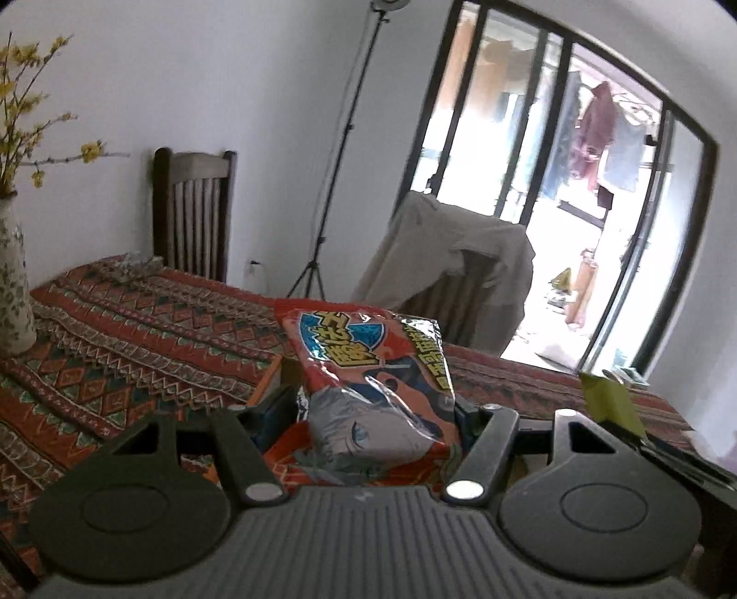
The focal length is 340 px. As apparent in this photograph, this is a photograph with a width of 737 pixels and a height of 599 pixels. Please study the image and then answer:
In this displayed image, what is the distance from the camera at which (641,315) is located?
2.098m

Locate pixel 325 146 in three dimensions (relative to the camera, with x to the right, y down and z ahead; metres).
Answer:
(-0.215, -0.842, 1.660)

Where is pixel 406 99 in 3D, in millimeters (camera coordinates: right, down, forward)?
(217, -1112, 1602)

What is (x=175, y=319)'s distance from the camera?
0.456 m

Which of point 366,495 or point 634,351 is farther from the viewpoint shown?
point 634,351

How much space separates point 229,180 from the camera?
979mm

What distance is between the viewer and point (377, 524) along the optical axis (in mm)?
50

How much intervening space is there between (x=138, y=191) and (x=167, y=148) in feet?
0.380

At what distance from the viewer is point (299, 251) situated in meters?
1.859

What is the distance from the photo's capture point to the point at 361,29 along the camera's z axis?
141.4 centimetres

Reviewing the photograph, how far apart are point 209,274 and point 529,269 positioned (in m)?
1.045

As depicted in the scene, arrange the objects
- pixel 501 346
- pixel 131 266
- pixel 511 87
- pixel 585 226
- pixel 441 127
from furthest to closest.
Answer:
1. pixel 585 226
2. pixel 511 87
3. pixel 441 127
4. pixel 501 346
5. pixel 131 266

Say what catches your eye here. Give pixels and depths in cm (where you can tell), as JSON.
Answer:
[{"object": "table", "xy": [138, 332], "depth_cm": 39.8}, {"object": "red snack bag", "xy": [369, 369], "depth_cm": 14.2}, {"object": "floral vase", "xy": [14, 286]}]

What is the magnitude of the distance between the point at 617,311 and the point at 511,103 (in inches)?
65.34

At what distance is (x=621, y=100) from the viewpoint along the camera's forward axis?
1.989 meters

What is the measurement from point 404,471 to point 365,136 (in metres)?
1.807

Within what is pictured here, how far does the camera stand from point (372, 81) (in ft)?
5.028

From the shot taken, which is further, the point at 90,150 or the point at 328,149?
the point at 328,149
